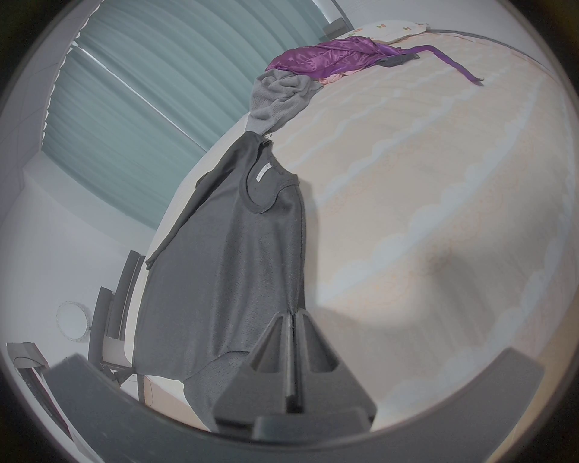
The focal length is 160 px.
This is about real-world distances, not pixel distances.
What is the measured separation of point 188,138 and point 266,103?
150.0 cm

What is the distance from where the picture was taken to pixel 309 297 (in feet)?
0.332

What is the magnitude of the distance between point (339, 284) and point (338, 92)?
1.154 ft

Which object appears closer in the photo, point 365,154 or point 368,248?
point 368,248

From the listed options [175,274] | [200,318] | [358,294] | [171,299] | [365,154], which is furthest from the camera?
[175,274]

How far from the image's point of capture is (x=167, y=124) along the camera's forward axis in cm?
109.1

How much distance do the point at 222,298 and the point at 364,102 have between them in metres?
0.306

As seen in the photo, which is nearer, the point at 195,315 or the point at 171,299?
the point at 195,315

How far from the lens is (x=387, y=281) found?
7.7 cm

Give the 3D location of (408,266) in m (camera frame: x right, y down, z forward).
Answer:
(0.067, 0.020, 0.074)

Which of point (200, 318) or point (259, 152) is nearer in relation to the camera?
point (200, 318)

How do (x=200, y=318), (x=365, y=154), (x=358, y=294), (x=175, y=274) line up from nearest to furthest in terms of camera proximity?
(x=358, y=294) < (x=365, y=154) < (x=200, y=318) < (x=175, y=274)

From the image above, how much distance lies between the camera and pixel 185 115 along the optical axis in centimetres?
108.1

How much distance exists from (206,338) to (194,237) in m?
0.198

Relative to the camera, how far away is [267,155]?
24.5 cm

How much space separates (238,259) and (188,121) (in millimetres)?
1713

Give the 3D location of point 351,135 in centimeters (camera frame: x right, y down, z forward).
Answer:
(7.2, -10.9, 15.4)

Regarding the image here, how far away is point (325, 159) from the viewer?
0.160 metres

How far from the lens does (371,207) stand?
105 mm

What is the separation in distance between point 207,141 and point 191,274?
162.0 centimetres

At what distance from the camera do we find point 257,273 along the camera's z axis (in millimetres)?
130

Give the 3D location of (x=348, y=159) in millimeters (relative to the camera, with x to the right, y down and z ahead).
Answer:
(59, -71, 141)

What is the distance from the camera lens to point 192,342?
5.48 inches
